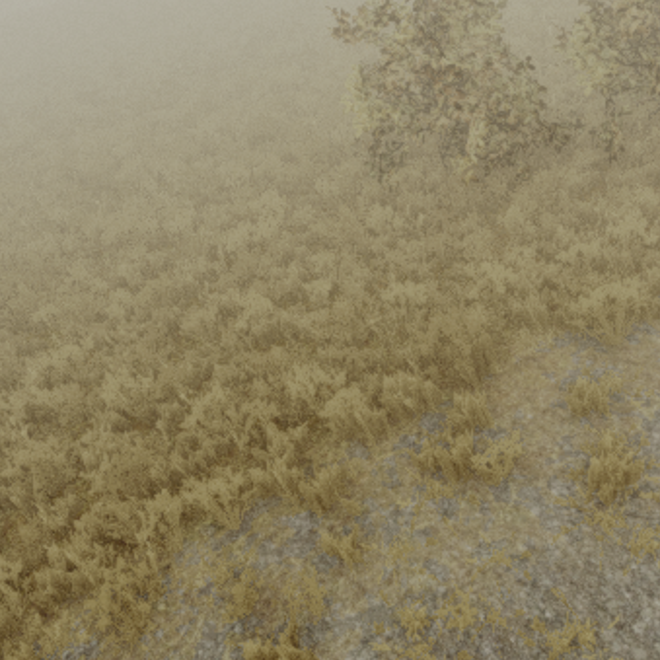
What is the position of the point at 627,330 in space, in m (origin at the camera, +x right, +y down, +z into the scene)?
(2.81, -0.03, 6.06)

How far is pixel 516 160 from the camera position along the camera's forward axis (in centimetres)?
854

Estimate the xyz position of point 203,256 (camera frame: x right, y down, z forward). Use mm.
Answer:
(-1864, -1109, 8971)

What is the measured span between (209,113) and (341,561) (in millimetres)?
11580

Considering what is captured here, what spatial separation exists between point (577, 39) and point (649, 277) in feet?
11.1

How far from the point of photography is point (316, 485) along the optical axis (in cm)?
528

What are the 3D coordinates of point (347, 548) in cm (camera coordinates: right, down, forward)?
(12, 165, 492)

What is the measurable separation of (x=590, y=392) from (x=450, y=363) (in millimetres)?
1277

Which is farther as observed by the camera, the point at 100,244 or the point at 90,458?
the point at 100,244

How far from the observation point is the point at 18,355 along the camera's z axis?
869cm

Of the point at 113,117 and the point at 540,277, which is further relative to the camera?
the point at 113,117

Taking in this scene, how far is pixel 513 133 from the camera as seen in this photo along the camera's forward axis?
8169 mm

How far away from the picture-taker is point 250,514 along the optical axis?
5.68m

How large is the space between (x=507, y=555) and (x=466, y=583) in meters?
0.37

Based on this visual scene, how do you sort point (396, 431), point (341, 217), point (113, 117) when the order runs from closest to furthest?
point (396, 431) → point (341, 217) → point (113, 117)

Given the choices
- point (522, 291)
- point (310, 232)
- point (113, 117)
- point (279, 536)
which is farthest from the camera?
point (113, 117)

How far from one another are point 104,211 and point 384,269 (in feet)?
18.8

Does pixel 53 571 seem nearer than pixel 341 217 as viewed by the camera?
Yes

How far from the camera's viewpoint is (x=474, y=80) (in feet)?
26.9

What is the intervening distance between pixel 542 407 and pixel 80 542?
4.23 meters

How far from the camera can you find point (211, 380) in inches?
288

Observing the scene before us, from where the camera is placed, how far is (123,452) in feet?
19.9
